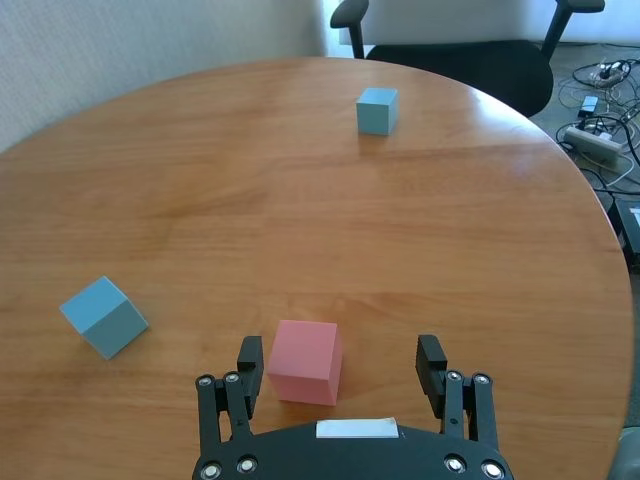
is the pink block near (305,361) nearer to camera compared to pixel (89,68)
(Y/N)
Y

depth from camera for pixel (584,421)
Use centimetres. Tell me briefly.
Close to 17.8 centimeters.

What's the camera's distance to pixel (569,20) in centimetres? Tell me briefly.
It's about 105.5 centimeters away.

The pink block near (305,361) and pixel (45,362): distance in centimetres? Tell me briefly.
The distance is about 17.3 centimeters.

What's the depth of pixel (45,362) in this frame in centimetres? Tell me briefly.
That's 24.0 centimeters.

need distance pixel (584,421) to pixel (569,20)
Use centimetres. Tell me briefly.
My estimate is 125.0 centimeters.

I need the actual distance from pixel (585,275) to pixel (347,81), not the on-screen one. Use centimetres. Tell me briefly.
They're about 32.5 centimeters apart.

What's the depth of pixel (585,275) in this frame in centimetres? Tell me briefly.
Close to 23.1 centimeters.

